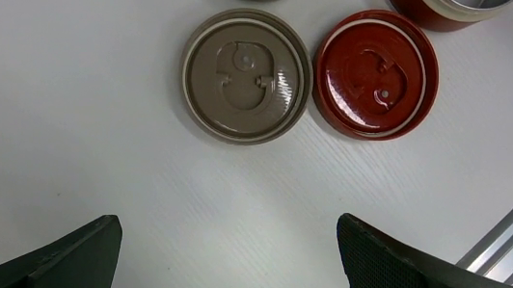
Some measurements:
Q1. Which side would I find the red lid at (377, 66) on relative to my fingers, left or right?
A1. From what I can see, right.

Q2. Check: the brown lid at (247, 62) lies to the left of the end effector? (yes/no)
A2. no

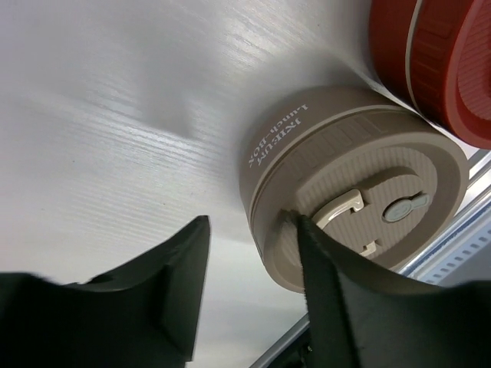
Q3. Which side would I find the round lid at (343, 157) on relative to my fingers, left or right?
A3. From what I can see, right.

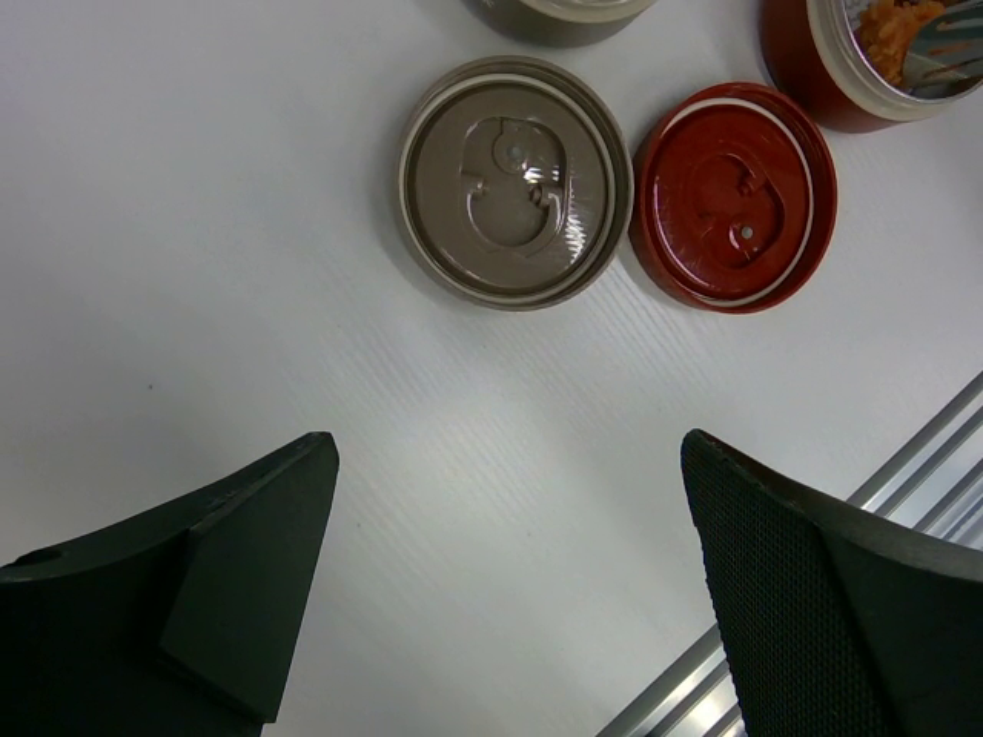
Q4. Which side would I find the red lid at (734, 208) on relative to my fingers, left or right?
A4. From what I can see, right.

